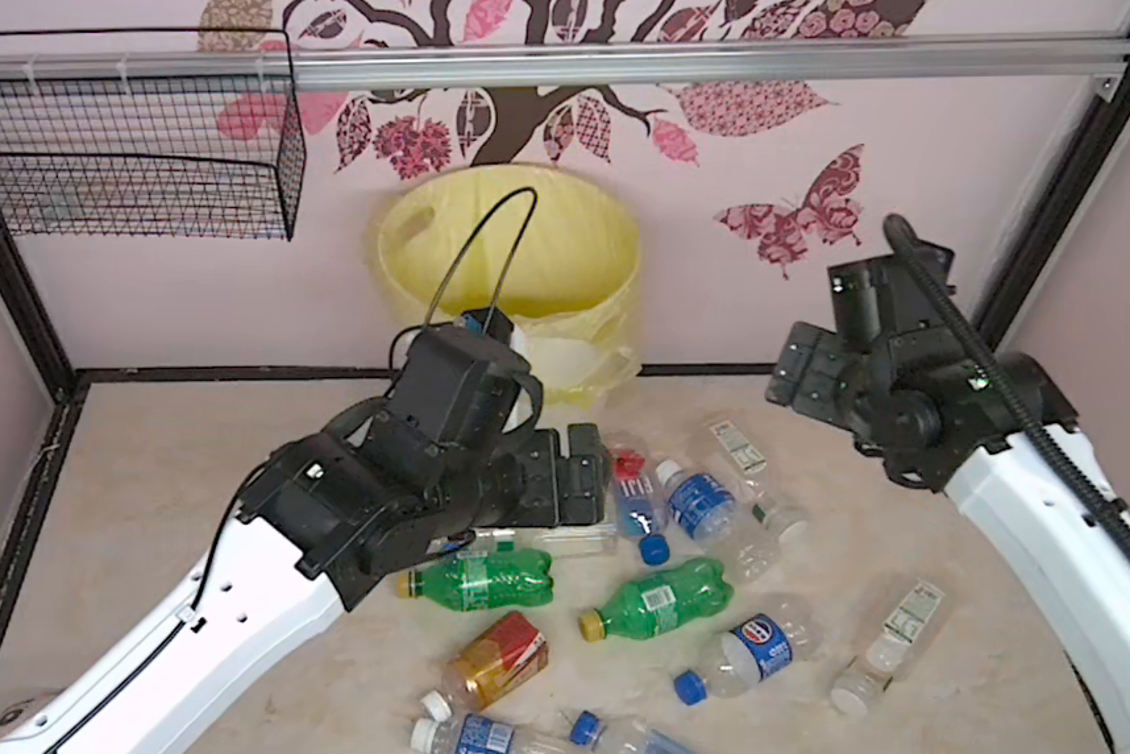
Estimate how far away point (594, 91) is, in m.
0.999
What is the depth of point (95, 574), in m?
1.047
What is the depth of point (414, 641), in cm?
99.2
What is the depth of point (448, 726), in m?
0.885
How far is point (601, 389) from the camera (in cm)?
94.4
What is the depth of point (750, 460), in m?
1.072
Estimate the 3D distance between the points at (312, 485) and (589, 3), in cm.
66.2
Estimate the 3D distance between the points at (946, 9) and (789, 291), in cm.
35.6
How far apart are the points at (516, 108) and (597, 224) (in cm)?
14.8
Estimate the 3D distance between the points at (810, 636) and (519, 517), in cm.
47.1
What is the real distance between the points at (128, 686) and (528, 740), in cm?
52.4
